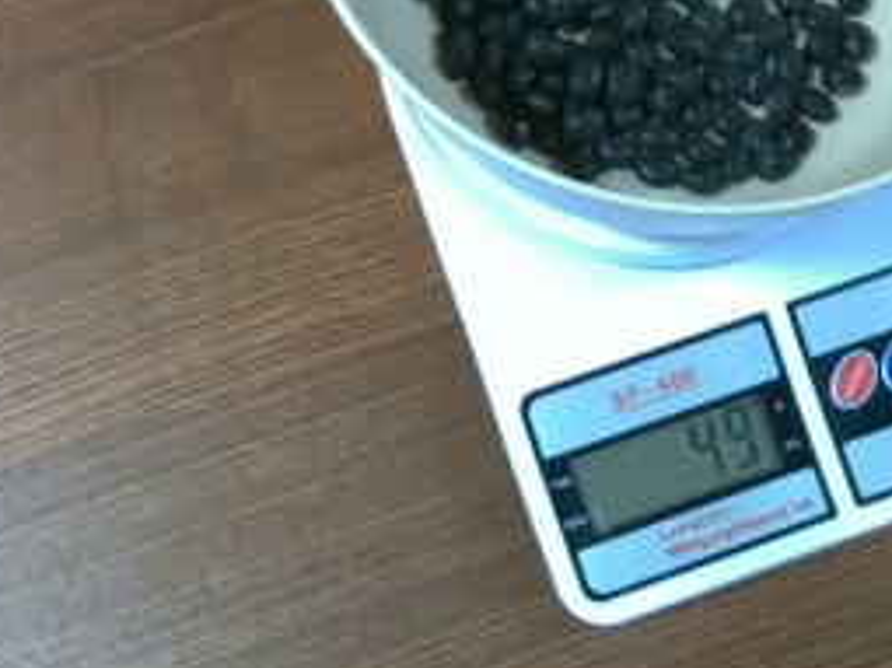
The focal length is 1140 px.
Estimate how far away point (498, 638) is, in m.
0.30
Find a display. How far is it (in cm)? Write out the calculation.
Position in the image: (697, 456)
Edge pixels: (585, 497), (772, 428)
Apparent size = sqrt((772 - 585)^2 + (497 - 428)^2) = 199 px
Real size ≈ 5.1 cm
Depth = focal length * real size / apparent size = 1140 * 5.1 / 199 = 29.2 cm
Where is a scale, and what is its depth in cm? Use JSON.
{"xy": [767, 389], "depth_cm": 29.2}
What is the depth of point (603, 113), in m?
0.27
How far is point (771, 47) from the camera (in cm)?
28.1
